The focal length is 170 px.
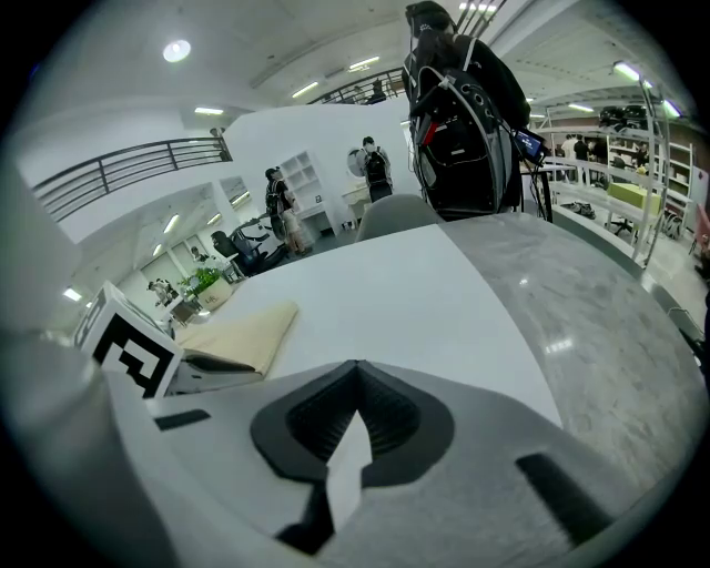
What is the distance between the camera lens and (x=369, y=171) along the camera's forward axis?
2.142 metres

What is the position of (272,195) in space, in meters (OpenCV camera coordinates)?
(-1.408, -1.388, 2.463)

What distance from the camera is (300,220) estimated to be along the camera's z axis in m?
3.461

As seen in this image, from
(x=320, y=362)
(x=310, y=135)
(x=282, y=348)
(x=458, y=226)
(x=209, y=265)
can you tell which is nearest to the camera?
(x=320, y=362)

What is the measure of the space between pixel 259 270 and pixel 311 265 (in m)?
2.731

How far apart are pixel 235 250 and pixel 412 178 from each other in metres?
3.537

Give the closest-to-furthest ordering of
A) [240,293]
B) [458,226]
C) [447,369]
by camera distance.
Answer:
[447,369], [458,226], [240,293]

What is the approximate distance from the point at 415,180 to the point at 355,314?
3.756 metres

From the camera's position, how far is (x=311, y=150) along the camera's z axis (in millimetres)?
3003

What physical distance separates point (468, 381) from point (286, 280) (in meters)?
0.463

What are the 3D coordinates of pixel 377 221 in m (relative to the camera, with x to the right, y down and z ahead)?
(0.088, -0.241, 0.677)

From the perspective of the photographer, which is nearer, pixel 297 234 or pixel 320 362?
pixel 320 362

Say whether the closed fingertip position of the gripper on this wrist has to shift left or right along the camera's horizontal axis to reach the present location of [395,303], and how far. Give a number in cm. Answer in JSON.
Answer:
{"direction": "right", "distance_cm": 6.3}

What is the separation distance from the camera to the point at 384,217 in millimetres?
669

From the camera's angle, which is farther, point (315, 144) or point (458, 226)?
point (315, 144)

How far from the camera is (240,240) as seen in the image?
117.09 inches

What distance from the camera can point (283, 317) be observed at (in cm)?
30.4

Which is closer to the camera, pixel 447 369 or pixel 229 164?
pixel 447 369

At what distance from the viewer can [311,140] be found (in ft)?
9.469

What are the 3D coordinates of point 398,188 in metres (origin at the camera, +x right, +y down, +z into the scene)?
(0.891, -1.920, 3.237)

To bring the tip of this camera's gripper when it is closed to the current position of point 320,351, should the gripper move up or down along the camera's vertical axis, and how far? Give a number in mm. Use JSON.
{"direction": "down", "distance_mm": 44}

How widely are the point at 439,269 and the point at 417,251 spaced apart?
0.084 m

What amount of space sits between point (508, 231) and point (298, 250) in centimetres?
340.4

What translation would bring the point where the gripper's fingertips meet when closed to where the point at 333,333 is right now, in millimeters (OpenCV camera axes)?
(-26, 25, 124)

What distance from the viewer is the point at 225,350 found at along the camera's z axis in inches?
10.79

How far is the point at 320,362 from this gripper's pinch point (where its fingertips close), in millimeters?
111

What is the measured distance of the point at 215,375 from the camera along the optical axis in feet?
0.422
